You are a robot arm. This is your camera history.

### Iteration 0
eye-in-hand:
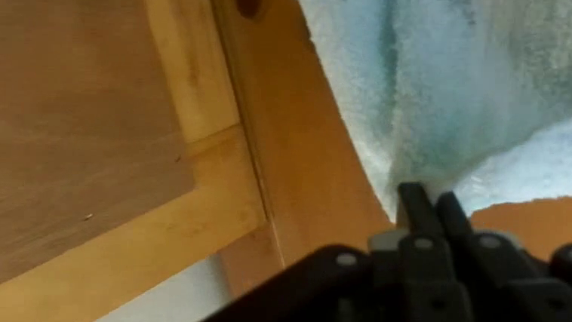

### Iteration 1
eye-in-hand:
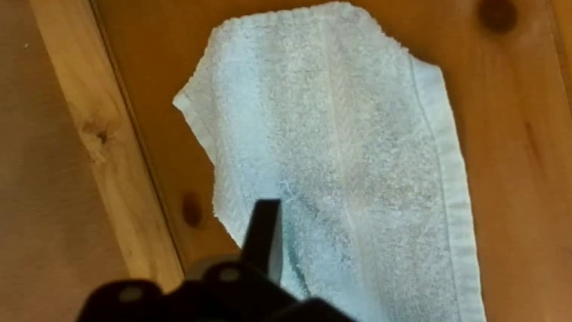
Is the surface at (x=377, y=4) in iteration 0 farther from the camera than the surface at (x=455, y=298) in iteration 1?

no


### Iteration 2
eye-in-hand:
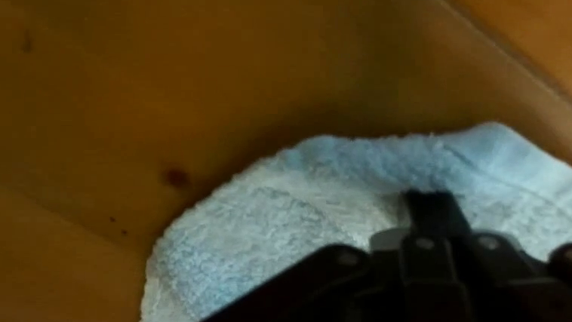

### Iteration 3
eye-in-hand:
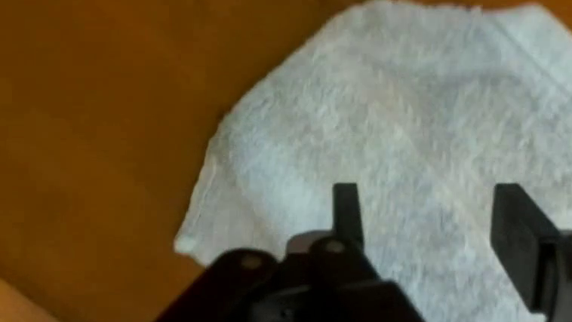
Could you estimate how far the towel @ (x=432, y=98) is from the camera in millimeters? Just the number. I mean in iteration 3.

199

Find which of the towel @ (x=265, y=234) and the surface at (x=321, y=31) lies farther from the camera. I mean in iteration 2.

towel @ (x=265, y=234)

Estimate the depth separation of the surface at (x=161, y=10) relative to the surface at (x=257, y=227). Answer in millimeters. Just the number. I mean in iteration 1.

230

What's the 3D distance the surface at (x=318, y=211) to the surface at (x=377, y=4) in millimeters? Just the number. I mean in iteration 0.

174

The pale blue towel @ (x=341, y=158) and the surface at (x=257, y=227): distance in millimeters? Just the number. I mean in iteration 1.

167

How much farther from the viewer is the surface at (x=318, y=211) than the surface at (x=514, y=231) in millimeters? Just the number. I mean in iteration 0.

104

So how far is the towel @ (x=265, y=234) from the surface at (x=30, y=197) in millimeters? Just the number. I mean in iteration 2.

91

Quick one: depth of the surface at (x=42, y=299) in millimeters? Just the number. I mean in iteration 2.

264

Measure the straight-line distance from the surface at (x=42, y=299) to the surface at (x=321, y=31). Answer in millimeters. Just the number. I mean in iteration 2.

198

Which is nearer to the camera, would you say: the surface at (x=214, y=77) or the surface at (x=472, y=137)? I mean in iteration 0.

surface at (x=472, y=137)

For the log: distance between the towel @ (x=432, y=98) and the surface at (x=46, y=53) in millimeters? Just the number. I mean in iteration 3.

178

